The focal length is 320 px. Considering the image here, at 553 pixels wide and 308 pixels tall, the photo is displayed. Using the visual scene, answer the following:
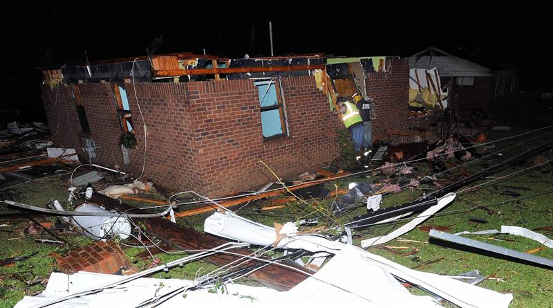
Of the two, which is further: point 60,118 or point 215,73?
point 60,118

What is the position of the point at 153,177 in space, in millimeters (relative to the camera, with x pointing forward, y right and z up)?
(8562, -3251, -619)

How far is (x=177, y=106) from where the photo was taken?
696 centimetres

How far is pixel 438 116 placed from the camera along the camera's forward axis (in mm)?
13883

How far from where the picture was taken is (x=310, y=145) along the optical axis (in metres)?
9.08

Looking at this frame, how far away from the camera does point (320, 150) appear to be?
940cm

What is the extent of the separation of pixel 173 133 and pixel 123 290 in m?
4.23

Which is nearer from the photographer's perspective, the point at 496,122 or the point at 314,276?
the point at 314,276

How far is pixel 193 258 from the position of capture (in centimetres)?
414

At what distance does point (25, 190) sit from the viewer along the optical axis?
870 centimetres

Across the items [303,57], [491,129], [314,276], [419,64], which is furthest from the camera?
[419,64]

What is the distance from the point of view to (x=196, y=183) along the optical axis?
24.1ft

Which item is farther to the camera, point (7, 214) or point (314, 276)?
point (7, 214)

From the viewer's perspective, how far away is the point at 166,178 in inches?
320

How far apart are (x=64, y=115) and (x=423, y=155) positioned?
1202cm

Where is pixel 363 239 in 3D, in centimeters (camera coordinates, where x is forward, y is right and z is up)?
(547, 147, -143)

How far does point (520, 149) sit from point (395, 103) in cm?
421

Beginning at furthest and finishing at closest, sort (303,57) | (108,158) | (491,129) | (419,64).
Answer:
(419,64)
(491,129)
(108,158)
(303,57)

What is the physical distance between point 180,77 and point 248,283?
4.46 m

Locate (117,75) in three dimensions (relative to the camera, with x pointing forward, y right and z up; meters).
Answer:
(8.37, -4.10, 2.03)

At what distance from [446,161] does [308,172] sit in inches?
158

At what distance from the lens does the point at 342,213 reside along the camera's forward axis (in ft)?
19.8

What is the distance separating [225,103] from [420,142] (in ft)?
22.1
